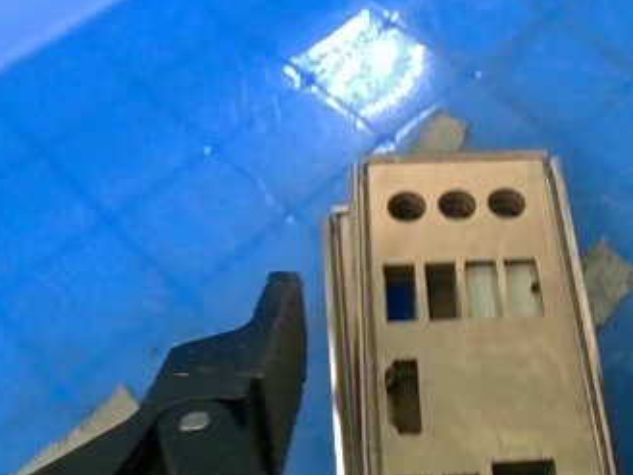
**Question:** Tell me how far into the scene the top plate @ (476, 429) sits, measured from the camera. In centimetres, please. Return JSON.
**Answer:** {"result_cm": 14.8}

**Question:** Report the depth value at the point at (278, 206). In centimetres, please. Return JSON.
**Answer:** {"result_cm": 19.1}

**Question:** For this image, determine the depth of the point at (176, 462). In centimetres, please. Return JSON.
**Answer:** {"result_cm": 10.7}

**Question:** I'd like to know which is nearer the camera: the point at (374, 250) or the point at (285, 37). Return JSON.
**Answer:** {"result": "point at (374, 250)"}

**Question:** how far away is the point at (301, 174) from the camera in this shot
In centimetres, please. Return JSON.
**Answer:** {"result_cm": 19.5}

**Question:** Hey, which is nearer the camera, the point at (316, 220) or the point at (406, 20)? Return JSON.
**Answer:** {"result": "point at (316, 220)"}

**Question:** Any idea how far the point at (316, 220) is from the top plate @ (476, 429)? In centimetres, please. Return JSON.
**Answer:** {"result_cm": 6.2}

